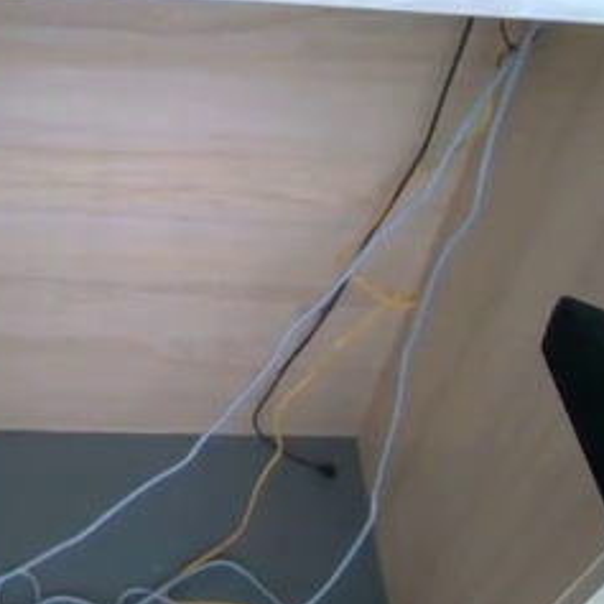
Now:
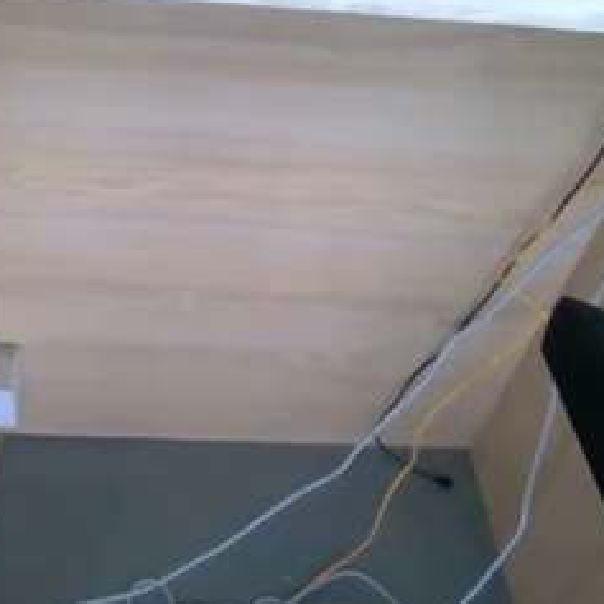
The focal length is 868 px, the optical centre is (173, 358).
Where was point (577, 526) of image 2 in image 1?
[430, 512]
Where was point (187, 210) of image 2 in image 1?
[27, 198]
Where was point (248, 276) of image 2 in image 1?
[101, 265]
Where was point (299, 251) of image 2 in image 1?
[146, 238]
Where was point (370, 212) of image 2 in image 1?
[211, 199]
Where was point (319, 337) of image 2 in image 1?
[184, 326]
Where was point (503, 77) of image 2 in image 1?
[319, 60]
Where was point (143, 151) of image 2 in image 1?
out of view
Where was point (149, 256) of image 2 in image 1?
out of view
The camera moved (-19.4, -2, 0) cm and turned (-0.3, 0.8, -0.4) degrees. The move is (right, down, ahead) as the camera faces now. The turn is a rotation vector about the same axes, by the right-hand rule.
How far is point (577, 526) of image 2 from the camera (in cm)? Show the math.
Same point in image 1: (430, 512)
Lens distortion: small
With the camera's turn undone = (430, 512) rotated by (0.3, -0.8, 0.4) degrees = (416, 508)
Disparity in x = 416 - 577 = -161 px
Pixels from centre = 416 - 173 = 243 px
Depth = (focal length × move right - pixels from centre × move ahead) / disparity = (868 × (-19.4) - 243 × 0) / (-161) = (-16839.2 - 0) / (-161) = -16839.2 / (-161) = 104.6 cm
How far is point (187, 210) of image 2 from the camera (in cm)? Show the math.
Same point in image 1: (27, 198)
Lens distortion: small
With the camera's turn undone = (27, 198) rotated by (0.3, -0.8, 0.4) degrees = (15, 192)
Disparity in x = 15 - 187 = -172 px
Pixels from centre = 15 - 173 = -158 px
Depth = (focal length × move right - pixels from centre × move ahead) / disparity = (868 × (-19.4) - (-158) × 0) / (-172) = (-16839.2 - 0) / (-172) = -16839.2 / (-172) = 97.9 cm
